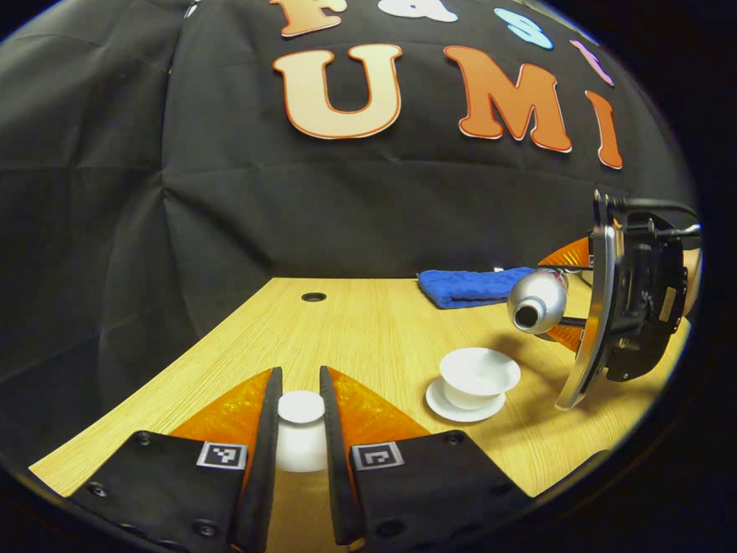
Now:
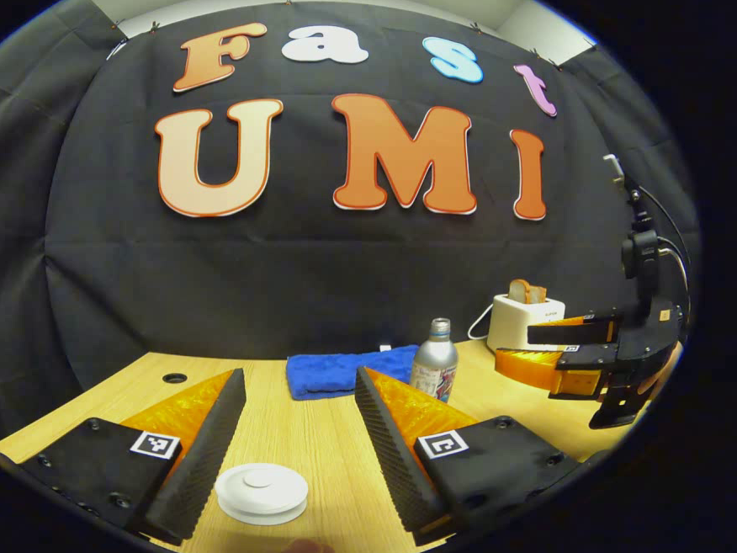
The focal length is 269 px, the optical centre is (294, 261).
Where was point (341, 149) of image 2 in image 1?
[459, 88]
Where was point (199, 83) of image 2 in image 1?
[309, 30]
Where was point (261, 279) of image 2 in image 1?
[399, 199]
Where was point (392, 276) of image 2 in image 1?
[508, 202]
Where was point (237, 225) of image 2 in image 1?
[372, 147]
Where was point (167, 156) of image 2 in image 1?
[292, 89]
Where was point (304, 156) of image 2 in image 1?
[428, 91]
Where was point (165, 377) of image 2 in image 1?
[303, 297]
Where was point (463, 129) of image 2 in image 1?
[552, 83]
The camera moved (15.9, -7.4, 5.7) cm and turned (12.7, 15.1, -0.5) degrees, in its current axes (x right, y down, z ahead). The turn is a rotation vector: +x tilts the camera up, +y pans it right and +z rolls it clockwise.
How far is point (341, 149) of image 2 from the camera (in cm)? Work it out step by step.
Match in image 1: (459, 88)
Lens distortion: too large to triangulate
Depth ~ 55.4 cm
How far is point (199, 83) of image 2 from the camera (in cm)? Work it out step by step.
Match in image 1: (309, 30)
Lens distortion: too large to triangulate
Depth ~ 53.3 cm
